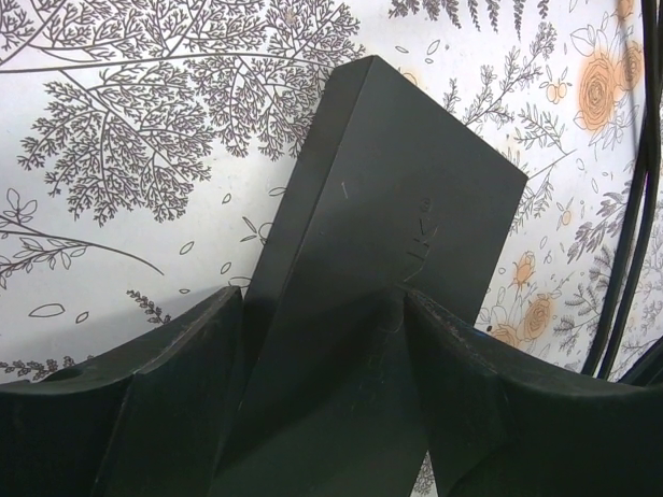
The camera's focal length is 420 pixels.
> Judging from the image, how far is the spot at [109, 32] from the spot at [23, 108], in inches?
1.2 in
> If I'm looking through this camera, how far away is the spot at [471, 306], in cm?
Approximately 18.6 cm.
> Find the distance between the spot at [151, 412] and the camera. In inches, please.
Around 2.9 in.
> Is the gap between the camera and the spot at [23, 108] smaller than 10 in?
yes
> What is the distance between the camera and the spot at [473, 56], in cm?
About 19.5 cm from the camera.
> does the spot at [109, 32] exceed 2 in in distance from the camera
yes
